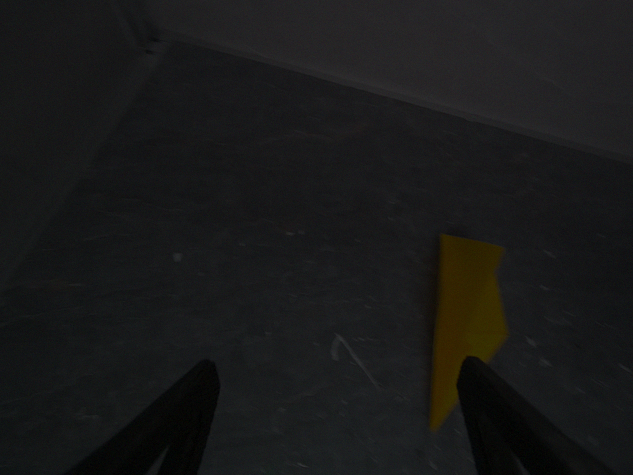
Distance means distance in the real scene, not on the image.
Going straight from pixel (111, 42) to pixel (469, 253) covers 60.6 centimetres.
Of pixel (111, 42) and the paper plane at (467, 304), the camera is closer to the paper plane at (467, 304).
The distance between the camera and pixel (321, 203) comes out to 35.9 centimetres.
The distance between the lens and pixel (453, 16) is 34.9 centimetres.
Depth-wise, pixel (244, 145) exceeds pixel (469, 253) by 7.0 centimetres.
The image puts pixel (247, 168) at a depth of 37.0 centimetres.
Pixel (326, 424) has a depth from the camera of 27.3 centimetres.
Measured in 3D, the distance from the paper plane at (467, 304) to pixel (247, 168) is 31.7 centimetres.
